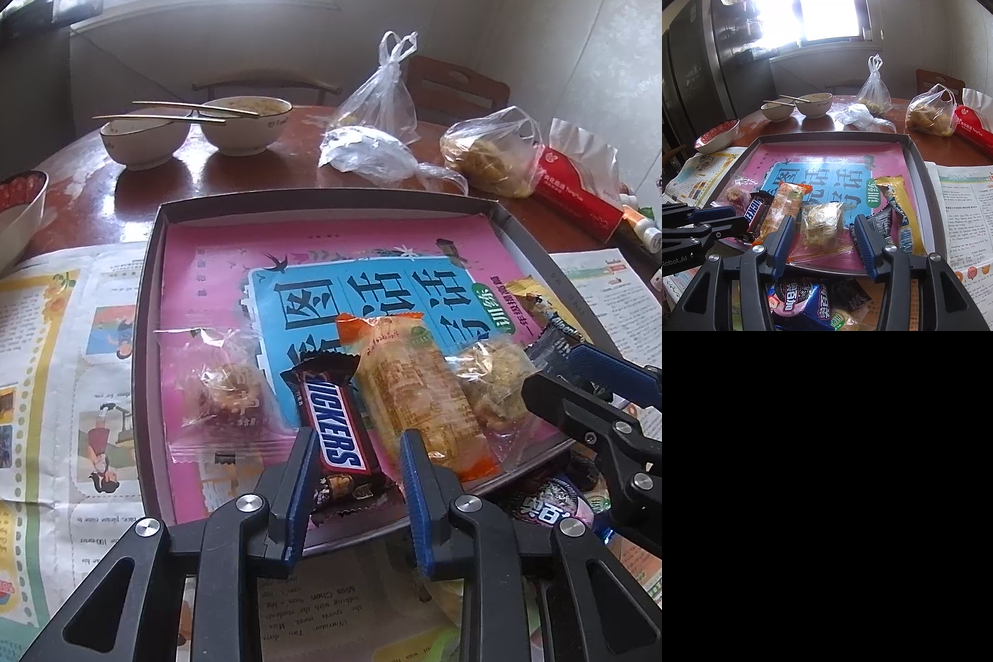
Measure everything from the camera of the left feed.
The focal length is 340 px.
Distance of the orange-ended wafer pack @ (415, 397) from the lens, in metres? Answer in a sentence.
From where the picture was taken, the orange-ended wafer pack @ (415, 397) is about 0.147 m away.

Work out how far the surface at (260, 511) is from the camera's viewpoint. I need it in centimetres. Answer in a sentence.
In camera coordinates, the surface at (260, 511) has a depth of 7.3 cm.

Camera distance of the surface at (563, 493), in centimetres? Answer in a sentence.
The surface at (563, 493) lies at roughly 12.5 cm from the camera.

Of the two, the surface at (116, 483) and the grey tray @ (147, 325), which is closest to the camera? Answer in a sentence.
Between the surface at (116, 483) and the grey tray @ (147, 325), the one closer to the camera is the surface at (116, 483).

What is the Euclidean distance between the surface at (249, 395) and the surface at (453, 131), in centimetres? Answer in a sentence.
Measured in 3D, the distance from the surface at (249, 395) to the surface at (453, 131) is 47.1 cm.

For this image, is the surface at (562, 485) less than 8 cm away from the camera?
No

